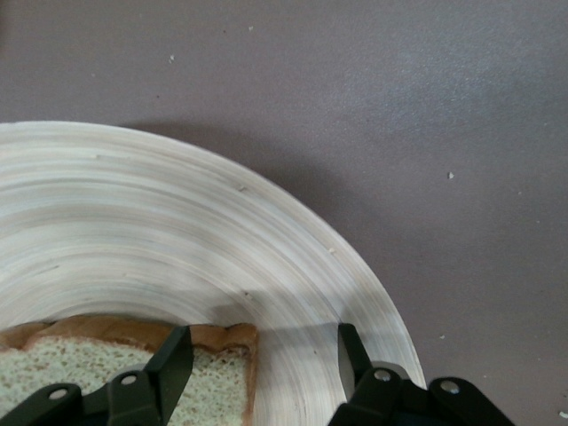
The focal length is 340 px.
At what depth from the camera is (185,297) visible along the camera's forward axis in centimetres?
16.5

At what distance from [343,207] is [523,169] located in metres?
0.090

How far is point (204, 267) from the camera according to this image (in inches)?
6.13

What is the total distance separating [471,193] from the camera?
0.170 meters

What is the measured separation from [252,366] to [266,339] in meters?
0.014

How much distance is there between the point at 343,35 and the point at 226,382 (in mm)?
171

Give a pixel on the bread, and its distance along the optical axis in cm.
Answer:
(221, 377), 16.0 cm

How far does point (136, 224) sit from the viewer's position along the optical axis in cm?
14.9

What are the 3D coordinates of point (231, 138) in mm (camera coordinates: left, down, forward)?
(27, -37, 166)

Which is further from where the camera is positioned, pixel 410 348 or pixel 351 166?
pixel 351 166

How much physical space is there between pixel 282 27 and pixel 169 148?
0.080 m

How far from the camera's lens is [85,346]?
0.521ft

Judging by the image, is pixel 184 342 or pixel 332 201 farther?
pixel 332 201

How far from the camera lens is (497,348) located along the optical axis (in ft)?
0.606

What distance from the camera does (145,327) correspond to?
169mm

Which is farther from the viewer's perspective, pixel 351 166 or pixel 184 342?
pixel 351 166

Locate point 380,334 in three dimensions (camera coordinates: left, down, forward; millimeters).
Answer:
(-40, 50, 144)

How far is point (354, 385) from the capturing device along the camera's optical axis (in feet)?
0.389
